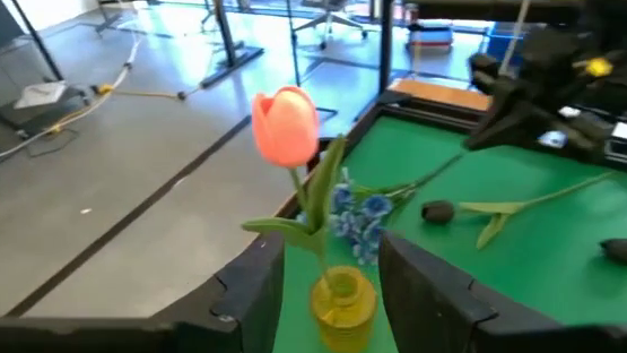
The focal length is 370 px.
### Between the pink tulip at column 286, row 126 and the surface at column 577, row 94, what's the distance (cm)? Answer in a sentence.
The distance from the pink tulip at column 286, row 126 to the surface at column 577, row 94 is 35.5 cm.

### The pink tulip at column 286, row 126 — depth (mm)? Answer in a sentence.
Along the camera's viewing axis, the pink tulip at column 286, row 126 is 200 mm out.

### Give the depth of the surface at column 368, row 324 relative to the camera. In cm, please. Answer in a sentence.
The surface at column 368, row 324 is at a depth of 37.8 cm.

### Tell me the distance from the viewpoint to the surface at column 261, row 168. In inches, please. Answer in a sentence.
In camera coordinates, the surface at column 261, row 168 has a depth of 79.8 in.

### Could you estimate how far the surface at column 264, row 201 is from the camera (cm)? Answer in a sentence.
The range from the camera to the surface at column 264, row 201 is 182.6 cm.

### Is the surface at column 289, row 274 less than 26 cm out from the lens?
nope

